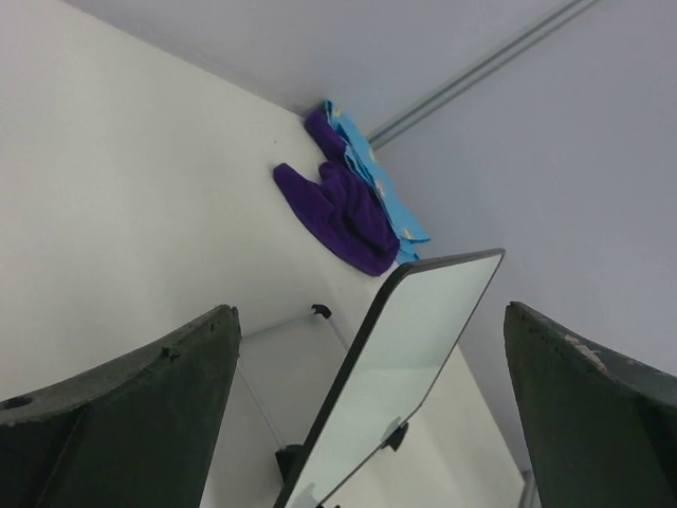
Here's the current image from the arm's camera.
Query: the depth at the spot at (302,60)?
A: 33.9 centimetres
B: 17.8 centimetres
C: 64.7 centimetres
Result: C
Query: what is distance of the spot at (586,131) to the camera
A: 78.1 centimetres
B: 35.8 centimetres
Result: A
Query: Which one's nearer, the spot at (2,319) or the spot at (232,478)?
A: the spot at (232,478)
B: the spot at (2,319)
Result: B
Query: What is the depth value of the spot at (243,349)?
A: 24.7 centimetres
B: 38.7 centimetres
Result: B
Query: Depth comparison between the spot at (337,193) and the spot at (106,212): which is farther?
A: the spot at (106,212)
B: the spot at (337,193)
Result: B
